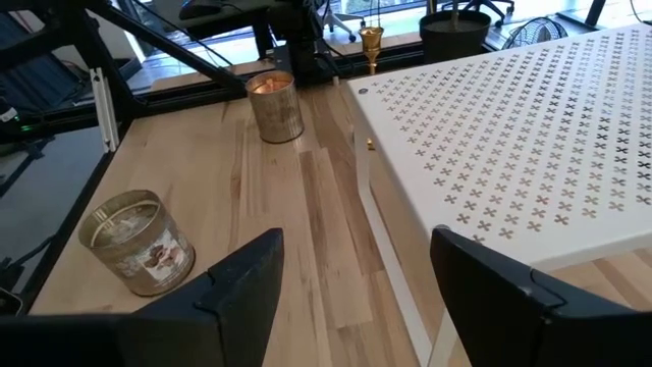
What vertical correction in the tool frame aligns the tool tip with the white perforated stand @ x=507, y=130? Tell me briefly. About 7mm up.
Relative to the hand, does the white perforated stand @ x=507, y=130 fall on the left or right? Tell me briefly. Going by the photo, right.
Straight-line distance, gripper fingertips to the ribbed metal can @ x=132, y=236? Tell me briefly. About 276mm straight-line.
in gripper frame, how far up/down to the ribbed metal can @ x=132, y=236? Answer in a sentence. The gripper should go 96mm down.
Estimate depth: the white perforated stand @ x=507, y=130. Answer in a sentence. It's 240mm away.
